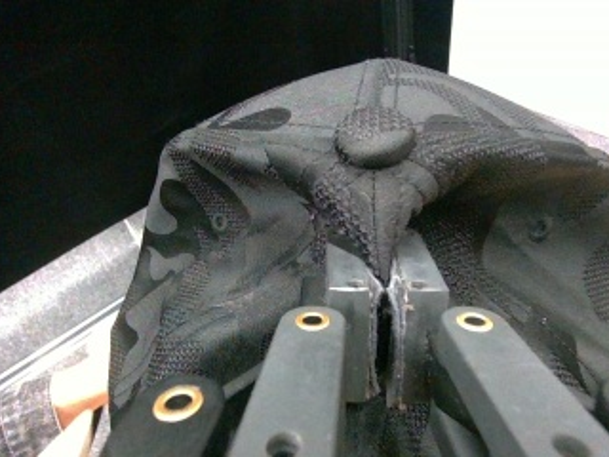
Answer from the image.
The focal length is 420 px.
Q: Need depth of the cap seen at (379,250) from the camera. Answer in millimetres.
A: 92 millimetres.
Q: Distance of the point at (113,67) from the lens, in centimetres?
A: 121.0 centimetres.
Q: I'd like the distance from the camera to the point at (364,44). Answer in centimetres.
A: 163.9 centimetres.
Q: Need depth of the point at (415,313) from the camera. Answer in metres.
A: 0.080 metres.
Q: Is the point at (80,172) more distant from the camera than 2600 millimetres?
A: No.
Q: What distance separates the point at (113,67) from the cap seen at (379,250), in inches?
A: 52.4 inches.
